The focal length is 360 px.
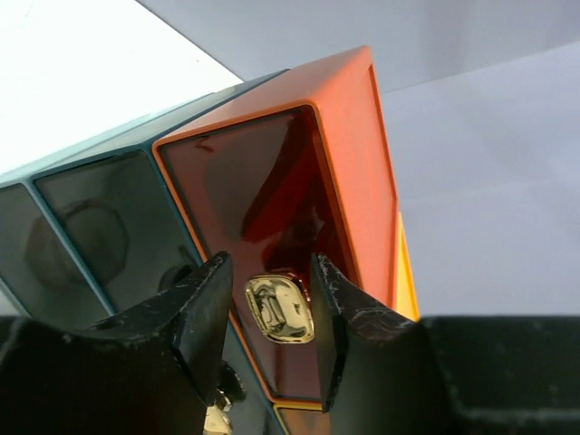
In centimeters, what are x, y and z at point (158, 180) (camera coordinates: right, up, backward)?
(-5.3, 1.7, -15.1)

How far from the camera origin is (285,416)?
21.5 centimetres

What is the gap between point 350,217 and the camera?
14.1 cm

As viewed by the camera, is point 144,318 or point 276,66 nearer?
point 144,318

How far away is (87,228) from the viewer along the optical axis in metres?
0.18

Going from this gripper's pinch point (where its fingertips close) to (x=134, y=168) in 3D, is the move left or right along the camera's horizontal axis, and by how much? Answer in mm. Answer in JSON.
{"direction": "left", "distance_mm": 58}

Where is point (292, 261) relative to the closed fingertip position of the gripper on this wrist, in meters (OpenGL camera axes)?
(0.009, -0.001, -0.003)

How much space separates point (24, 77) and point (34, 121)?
1.32 inches

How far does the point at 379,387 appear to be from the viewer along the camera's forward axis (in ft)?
0.16

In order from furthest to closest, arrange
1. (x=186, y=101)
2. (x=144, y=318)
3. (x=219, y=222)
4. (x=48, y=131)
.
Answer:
(x=186, y=101)
(x=48, y=131)
(x=219, y=222)
(x=144, y=318)

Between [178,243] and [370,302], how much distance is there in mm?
104

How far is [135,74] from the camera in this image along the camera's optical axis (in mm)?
376

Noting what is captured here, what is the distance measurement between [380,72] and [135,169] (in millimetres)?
642

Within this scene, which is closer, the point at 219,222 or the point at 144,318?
the point at 144,318

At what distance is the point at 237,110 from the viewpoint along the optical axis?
0.14 metres

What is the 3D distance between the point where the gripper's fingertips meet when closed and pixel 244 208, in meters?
0.02

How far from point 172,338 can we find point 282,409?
0.552 feet

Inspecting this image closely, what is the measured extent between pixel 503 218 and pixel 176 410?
2.536 feet

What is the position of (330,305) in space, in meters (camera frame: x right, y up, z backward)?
(0.012, -0.021, -0.089)

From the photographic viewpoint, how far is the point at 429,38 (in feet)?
1.86

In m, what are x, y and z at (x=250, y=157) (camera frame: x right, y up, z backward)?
(-0.012, 0.024, -0.133)

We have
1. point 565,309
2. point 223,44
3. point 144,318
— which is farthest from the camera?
point 565,309

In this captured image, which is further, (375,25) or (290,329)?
(375,25)

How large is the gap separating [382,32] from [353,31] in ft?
0.16

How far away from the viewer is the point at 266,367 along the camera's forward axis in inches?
7.75

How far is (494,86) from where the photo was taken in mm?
697

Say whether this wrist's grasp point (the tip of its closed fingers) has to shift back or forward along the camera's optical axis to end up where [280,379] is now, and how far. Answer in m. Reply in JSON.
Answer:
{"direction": "forward", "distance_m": 0.049}
